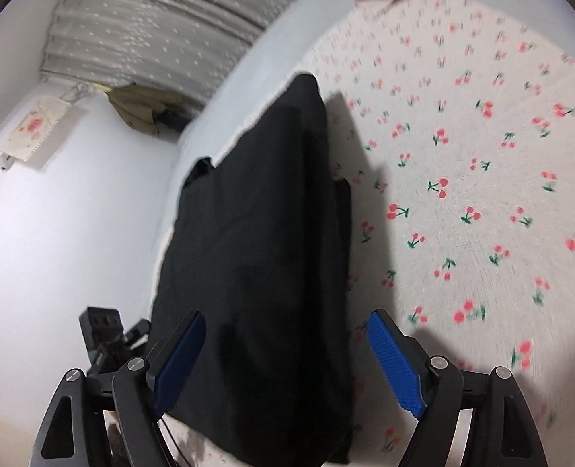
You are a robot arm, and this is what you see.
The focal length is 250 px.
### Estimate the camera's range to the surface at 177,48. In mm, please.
That's 1586 mm.

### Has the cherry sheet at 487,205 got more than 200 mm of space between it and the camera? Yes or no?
No.

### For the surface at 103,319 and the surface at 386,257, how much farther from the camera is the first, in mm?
by 166 mm

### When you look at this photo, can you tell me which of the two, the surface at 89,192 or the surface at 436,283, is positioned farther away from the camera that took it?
I think the surface at 89,192.

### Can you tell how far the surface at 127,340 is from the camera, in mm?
Approximately 218 mm.

